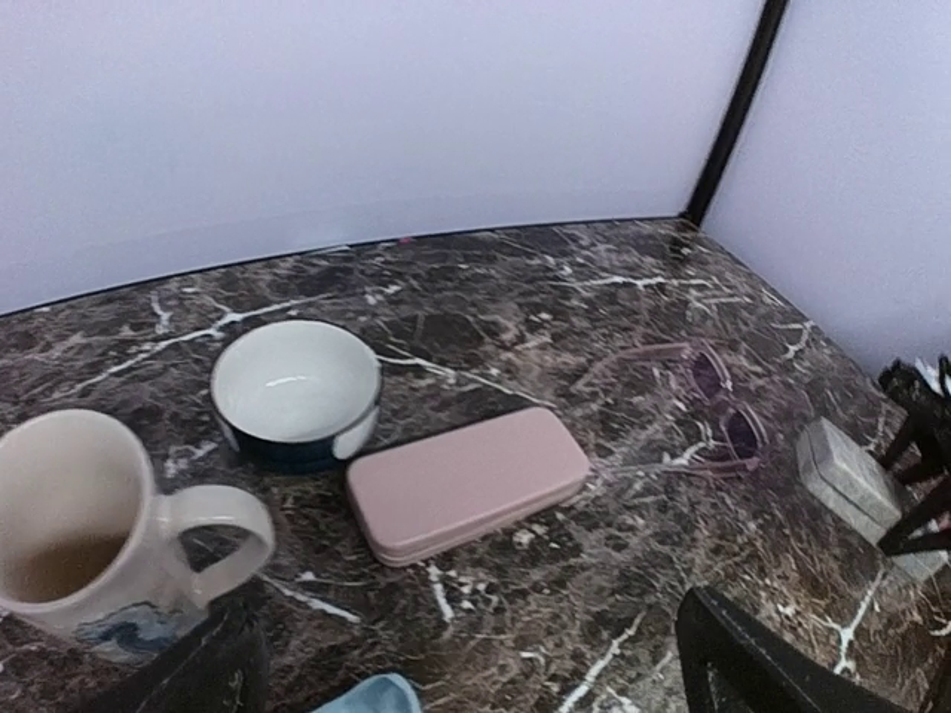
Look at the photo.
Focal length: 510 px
Please tell me if, in the camera image, the end effector must shift up or down to be aimed at the light-blue cloth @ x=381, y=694.
=> Down
How much do the fingers need to go left or right to get in line with the light-blue cloth?
=> Left 42 mm
fingertips to the light-blue cloth, forward component along the gripper's axis only?
=> Approximately 60 mm
